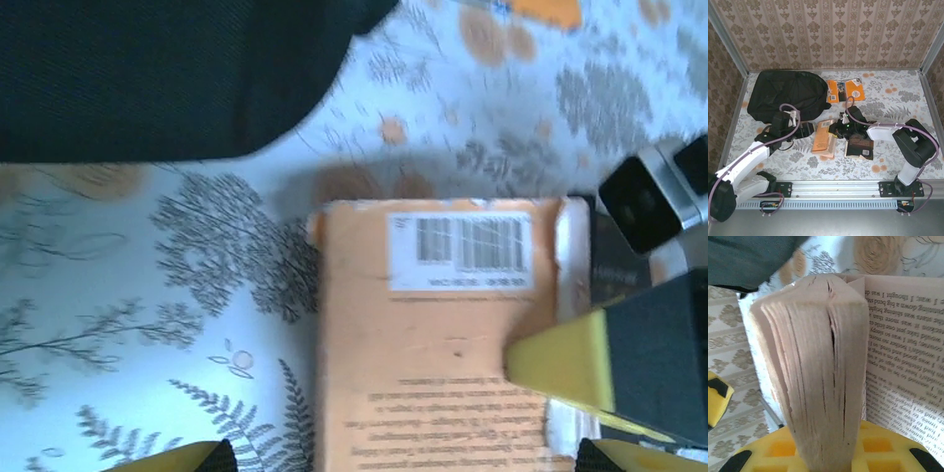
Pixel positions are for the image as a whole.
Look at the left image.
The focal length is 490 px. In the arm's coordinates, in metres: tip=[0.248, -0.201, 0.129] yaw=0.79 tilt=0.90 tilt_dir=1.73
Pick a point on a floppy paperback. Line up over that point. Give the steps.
Floppy paperback: pixel (430, 398)
Where the gripper would land: (225, 434)
Error right in the picture: about 0.059 m
Error up in the picture: about 0.013 m
Picture right, in the arm's axes = (cos(yaw), sin(yaw)) = (cos(0.79), sin(0.79)) = (0.704, 0.710)
Picture up, in the arm's axes = (-sin(yaw), cos(yaw)) = (-0.710, 0.704)
Move = error right * picture right + error up * picture up = 0.059 * (0.704, 0.710) + 0.013 * (-0.710, 0.704) = (0.032, 0.051) m
Goal = tip + move = (0.248, -0.201) + (0.032, 0.051) = (0.280, -0.150) m
Distance to move = sqrt(0.032^2 + 0.051^2) = 0.060 m
Lined up already (within 0.02 m)? 0.060 >= 0.02, so no
